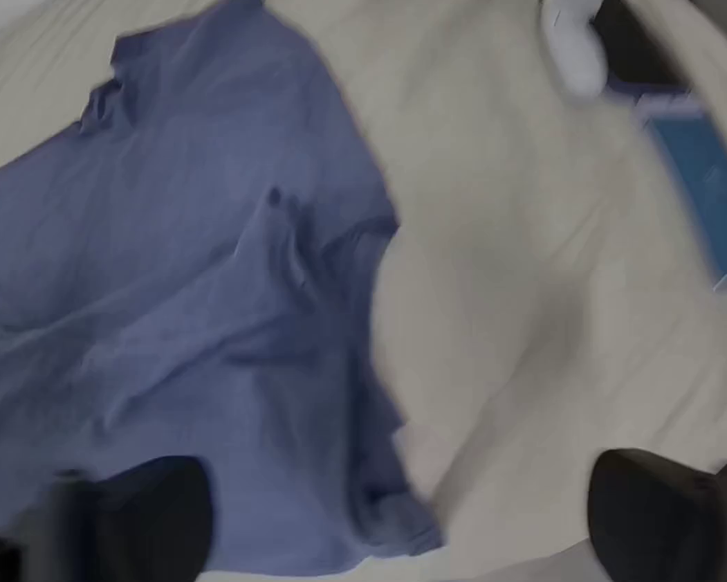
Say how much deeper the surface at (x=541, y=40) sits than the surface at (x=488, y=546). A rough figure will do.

11 cm

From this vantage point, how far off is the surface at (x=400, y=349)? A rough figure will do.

19 cm

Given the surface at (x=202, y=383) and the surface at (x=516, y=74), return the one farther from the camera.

the surface at (x=516, y=74)

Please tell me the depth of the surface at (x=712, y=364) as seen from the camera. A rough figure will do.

16 cm

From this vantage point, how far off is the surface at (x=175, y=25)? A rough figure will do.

33 cm

